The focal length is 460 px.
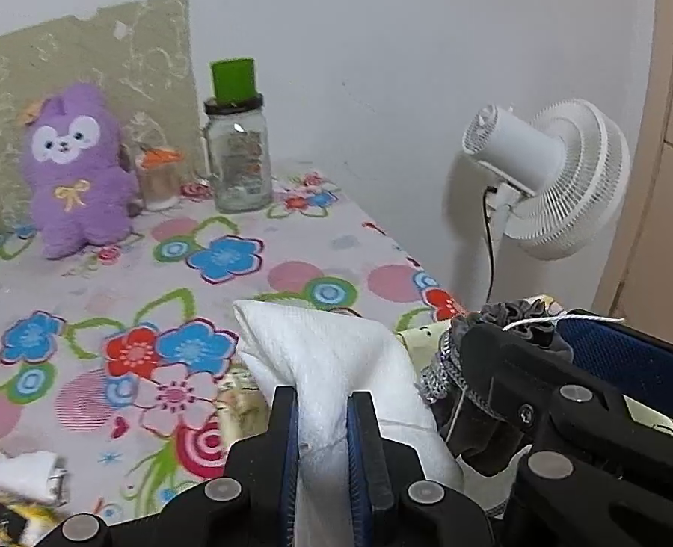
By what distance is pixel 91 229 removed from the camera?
19.20 inches

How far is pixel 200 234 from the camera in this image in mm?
520

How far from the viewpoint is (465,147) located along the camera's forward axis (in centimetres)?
71.0

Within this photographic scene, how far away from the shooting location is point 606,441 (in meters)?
0.063

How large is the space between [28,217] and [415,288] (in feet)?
1.829

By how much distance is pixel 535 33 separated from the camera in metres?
0.751

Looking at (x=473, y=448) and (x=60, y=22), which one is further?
(x=60, y=22)

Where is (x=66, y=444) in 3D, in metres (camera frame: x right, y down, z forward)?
(-0.194, 0.123, 0.274)

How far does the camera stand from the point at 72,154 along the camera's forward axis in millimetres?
470

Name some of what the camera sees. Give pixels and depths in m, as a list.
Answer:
- bench (89, 344): 0.363 m
- purple plush (78, 172): 0.471 m
- white cloth (336, 359): 0.131 m

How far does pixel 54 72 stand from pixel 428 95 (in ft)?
1.939

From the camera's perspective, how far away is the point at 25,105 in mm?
494

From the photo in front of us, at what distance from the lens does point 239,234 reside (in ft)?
1.703

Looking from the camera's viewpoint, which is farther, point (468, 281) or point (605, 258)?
point (605, 258)

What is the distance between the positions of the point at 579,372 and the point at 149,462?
0.894 ft

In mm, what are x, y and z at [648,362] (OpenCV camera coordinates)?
(87, 24, 105)

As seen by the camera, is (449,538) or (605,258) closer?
(449,538)

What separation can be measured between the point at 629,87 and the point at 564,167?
514 mm
